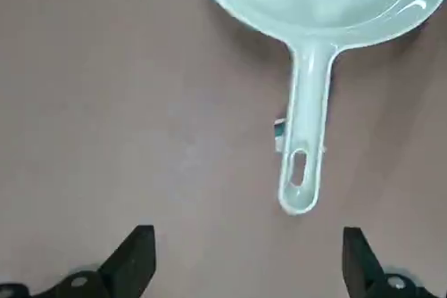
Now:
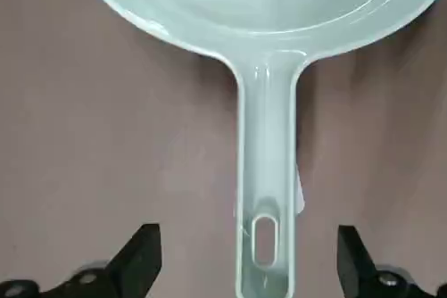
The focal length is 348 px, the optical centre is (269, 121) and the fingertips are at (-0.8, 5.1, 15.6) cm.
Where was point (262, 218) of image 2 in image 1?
[299, 151]
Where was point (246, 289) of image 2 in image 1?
[285, 196]
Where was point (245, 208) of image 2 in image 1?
[290, 142]
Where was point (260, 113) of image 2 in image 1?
[305, 84]
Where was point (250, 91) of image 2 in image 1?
[300, 67]
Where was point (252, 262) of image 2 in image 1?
[288, 181]
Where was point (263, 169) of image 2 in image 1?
[303, 119]
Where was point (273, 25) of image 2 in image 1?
[316, 23]
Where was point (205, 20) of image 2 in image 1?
[269, 15]
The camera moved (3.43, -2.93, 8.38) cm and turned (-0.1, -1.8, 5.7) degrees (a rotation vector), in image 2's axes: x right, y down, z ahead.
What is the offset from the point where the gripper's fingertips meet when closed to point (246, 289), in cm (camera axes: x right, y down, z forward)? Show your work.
Match in image 1: (285, 196)
Lens distortion: small
Without the rotation = (285, 196) rotated by (0.1, 1.8, -5.7) degrees = (303, 193)
Parallax in y = 193 − 289 = -96 px
Pixels from centre = 193 − 121 = 72 px
Depth = (focal length × move down − pixels from centre × move ahead) / parallax = (348 × (-2.93) − 72 × 8.38) / (-96) = (-1019.64 − 603.36) / (-96) = -1623 / (-96) = 16.9 cm
Right of the camera = (x − centre x) × depth / focal length = (246 − 269) × 16.9 / 348 = -1.1 cm
Down from the camera = (y − centre y) × depth / focal length = (289 − 121) × 16.9 / 348 = 8.2 cm
From the fingertips = (right, down, depth) − fingertips = (-1.1, 8.2, 16.9) − (-0.8, 5.1, 15.6) = (-0.3, 3.1, 1.3) cm
Between the fingers? no
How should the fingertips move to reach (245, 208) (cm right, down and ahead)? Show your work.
Match in image 1: (290, 142)
Lens distortion: small
Without the rotation = (290, 142) rotated by (0.1, 1.8, -5.7) degrees = (303, 139)
Parallax in y = 139 − 208 = -69 px
Pixels from centre = 139 − 121 = 18 px
Depth = (focal length × move down − pixels from centre × move ahead) / parallax = (348 × (-2.93) − 18 × 8.38) / (-69) = (-1019.64 − 150.84) / (-69) = -1170.48 / (-69) = 17.0 cm
Right of the camera = (x − centre x) × depth / focal length = (245 − 269) × 17.0 / 348 = -1.2 cm
Down from the camera = (y − centre y) × depth / focal length = (208 − 121) × 17.0 / 348 = 4.2 cm
From the fingertips = (right, down, depth) − fingertips = (-1.2, 4.2, 17.0) − (-0.8, 5.1, 15.6) = (-0.4, -0.9, 1.4) cm
Between the fingers? maybe
